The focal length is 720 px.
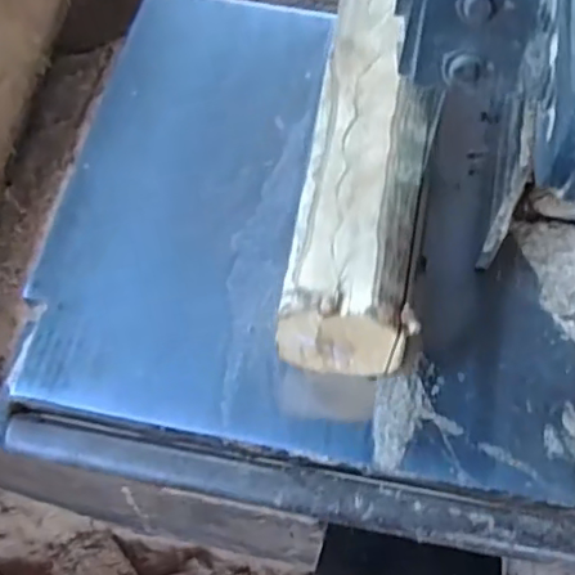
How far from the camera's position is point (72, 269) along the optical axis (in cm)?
84.6

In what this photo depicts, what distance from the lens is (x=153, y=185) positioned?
35.92 inches

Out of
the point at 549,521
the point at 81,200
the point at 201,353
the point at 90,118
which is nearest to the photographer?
the point at 549,521

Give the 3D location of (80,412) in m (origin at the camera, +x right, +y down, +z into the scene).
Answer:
(-0.224, 0.136, 0.765)

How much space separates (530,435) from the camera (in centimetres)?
74.6

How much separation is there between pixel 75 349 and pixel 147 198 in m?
0.21

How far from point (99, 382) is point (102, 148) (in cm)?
31.9

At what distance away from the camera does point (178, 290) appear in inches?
32.97

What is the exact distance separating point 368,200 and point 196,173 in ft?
0.88

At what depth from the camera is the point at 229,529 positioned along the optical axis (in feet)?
3.89

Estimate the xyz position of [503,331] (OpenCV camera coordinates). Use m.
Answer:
(0.244, 0.052, 0.815)

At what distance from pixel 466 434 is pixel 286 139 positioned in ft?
1.45

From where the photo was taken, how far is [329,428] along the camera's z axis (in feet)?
2.49

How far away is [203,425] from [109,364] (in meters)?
0.13

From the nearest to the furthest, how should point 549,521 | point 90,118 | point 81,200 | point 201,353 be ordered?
point 549,521, point 201,353, point 81,200, point 90,118

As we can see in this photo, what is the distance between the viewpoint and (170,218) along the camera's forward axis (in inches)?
35.02

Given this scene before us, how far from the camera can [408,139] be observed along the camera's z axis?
810 mm

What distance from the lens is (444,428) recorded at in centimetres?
74.6

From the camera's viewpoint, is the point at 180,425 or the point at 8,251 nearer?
the point at 180,425

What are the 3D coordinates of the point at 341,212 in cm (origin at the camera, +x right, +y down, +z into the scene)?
(5.5, -7.2, 74.9)

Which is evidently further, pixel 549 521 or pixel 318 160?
pixel 318 160

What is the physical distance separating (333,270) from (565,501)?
0.34m

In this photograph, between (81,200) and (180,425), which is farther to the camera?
(81,200)
